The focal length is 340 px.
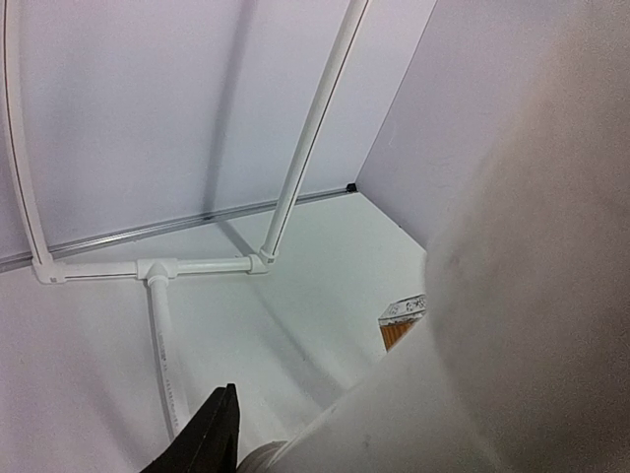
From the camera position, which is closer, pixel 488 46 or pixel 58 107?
pixel 58 107

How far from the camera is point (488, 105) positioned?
26.09 inches

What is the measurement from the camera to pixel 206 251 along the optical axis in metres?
0.596

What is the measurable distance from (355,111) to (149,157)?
0.502 metres

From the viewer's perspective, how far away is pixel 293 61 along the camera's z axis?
1.890ft

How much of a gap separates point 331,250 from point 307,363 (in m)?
0.285

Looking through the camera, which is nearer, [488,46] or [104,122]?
[104,122]

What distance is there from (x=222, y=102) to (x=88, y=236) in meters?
0.346

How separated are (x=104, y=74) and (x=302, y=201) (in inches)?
21.67

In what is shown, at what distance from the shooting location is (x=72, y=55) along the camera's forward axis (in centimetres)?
33.1

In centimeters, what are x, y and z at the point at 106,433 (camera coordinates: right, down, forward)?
(-24.1, 24.4, 30.3)

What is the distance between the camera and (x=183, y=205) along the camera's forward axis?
639 mm

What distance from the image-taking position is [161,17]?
37.9 cm

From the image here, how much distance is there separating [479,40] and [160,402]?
93.2 cm

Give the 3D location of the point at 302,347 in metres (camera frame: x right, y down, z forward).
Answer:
(-0.006, 0.183, 0.504)

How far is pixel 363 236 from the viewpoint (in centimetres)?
79.7

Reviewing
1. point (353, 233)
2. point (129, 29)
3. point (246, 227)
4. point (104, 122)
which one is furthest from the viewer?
point (353, 233)

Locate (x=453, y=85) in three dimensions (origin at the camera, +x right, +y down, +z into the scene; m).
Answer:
(0.359, -0.355, 0.716)

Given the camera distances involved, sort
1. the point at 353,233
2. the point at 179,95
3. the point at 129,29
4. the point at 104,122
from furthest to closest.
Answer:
the point at 353,233, the point at 179,95, the point at 104,122, the point at 129,29

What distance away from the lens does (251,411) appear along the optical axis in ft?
1.297

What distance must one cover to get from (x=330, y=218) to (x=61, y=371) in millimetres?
648

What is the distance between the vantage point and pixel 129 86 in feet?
1.376

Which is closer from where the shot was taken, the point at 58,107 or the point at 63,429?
the point at 63,429
